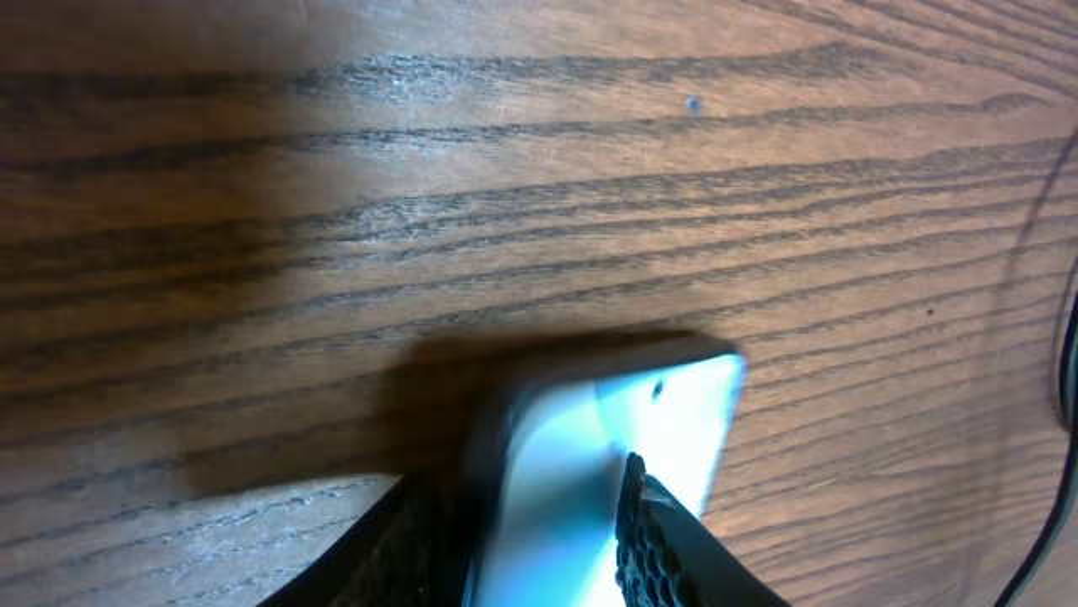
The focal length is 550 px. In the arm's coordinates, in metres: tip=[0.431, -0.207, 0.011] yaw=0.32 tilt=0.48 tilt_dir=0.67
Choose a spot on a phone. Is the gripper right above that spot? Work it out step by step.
Phone: at (642, 402)
Where the gripper would land: (535, 498)
Gap right in the picture ≈ 0.022 m
Gap up in the picture ≈ 0.014 m
Picture right, in the arm's axes = (cos(yaw), sin(yaw)) = (cos(0.32), sin(0.32)) = (0.949, 0.315)
Picture up, in the arm's axes = (-sin(yaw), cos(yaw)) = (-0.315, 0.949)
Move = gap right × picture right + gap up × picture up = 0.022 × (0.949, 0.315) + 0.014 × (-0.315, 0.949) = (0.016, 0.020) m
New position = tip + move = (0.431, -0.207) + (0.016, 0.020) = (0.447, -0.187) m
Length of the move = √(0.016² + 0.020²) = 0.026 m
Lined up (within 0.02 m)? 0.026 ≥ 0.02, so no
